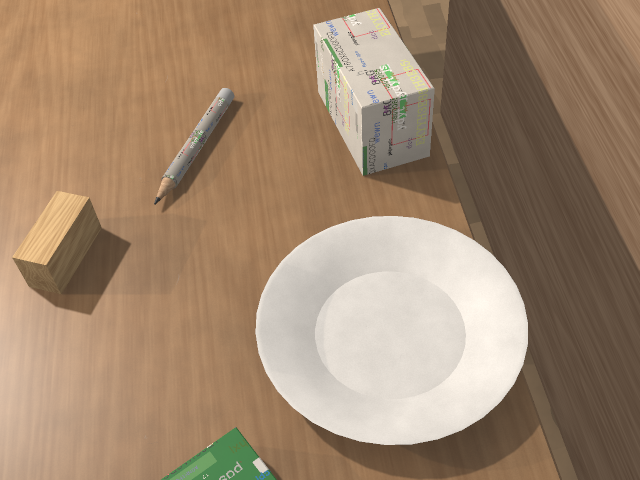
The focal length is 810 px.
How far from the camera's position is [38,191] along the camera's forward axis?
0.690 metres

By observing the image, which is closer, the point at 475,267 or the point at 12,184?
the point at 475,267

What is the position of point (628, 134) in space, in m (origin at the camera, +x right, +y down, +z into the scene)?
(0.363, -0.124, 0.950)

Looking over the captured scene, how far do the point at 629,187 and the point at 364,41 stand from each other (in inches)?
18.06

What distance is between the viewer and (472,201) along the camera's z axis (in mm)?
1714

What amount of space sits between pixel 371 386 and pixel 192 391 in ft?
0.407

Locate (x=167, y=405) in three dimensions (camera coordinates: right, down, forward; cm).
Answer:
(-10.5, 11.4, 55.4)

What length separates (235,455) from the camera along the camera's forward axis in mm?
501

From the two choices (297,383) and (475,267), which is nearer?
(297,383)

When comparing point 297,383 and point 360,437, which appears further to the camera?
point 297,383

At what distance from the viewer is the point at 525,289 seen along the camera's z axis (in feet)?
4.742

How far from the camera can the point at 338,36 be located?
26.70 inches

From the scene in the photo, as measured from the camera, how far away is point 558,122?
1.163 metres

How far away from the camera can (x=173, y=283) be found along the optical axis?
0.620m

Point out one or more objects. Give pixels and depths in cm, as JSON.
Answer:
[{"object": "marker", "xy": [194, 143], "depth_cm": 69.8}, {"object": "plate", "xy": [391, 330], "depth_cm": 57.8}]

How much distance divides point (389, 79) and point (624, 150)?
0.451m

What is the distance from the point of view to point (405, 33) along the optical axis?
2088mm

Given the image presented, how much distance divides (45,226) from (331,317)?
229 millimetres
